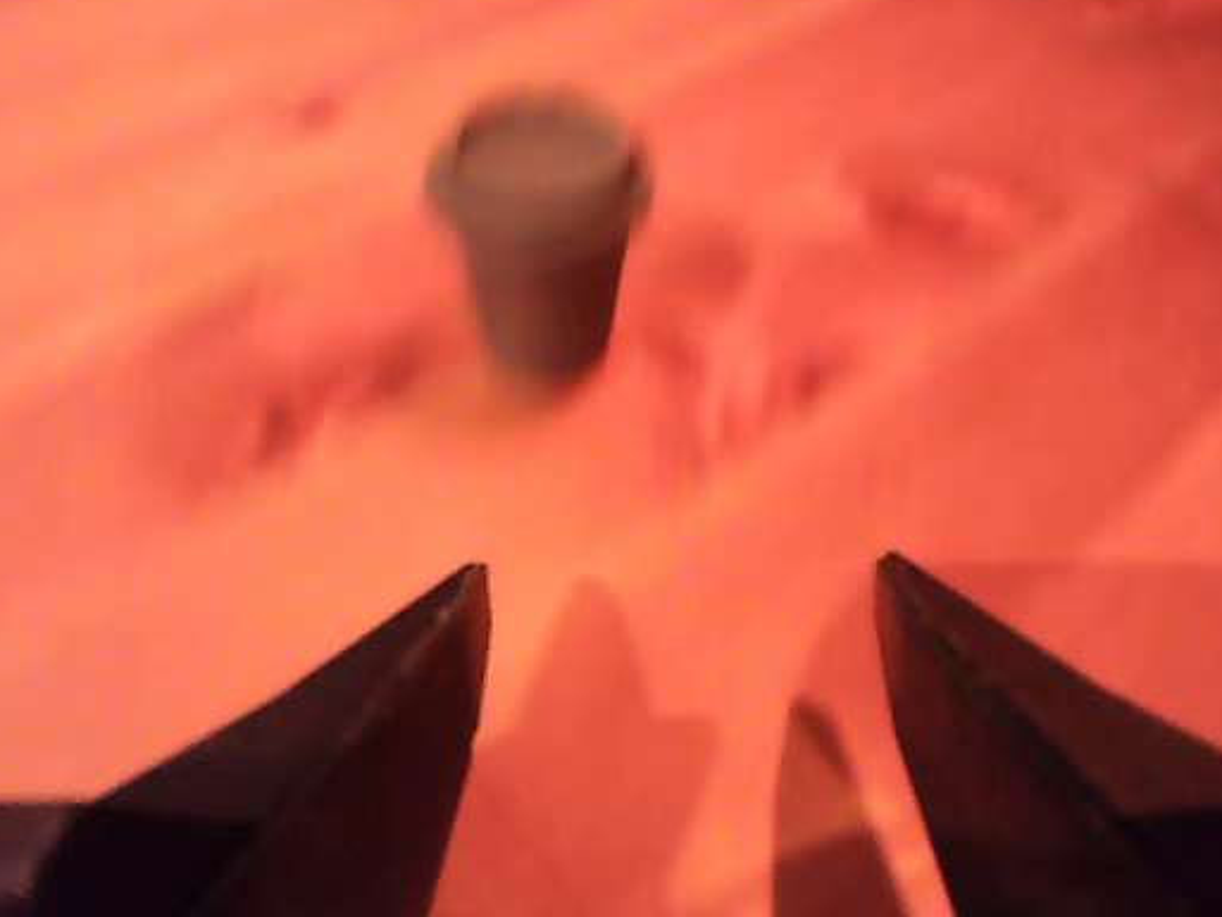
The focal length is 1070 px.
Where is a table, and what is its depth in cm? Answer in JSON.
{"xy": [1058, 251], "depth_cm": 21.7}
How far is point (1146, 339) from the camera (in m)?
0.199
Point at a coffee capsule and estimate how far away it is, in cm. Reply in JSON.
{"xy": [544, 229], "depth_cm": 16.3}
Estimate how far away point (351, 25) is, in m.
0.277
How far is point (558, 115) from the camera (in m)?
0.182
